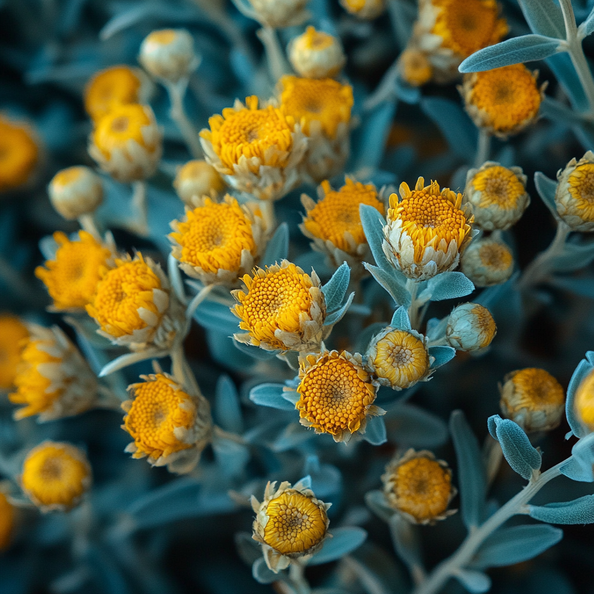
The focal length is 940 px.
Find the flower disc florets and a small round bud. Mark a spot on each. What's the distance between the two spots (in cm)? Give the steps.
Flower disc florets: at (254, 148), depth ≈ 13.7 cm
Small round bud: at (533, 399), depth ≈ 13.7 cm
Gap across the image ≈ 5.4 cm
Depth gap = 13.7 - 13.7 = 0.0 cm
Total distance = √(gap across the image² + depth gap²) = √(5.4² + 0.0²) = 5.4 cm
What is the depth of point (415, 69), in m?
0.163
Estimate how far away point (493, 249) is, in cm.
13.8
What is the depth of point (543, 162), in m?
0.174
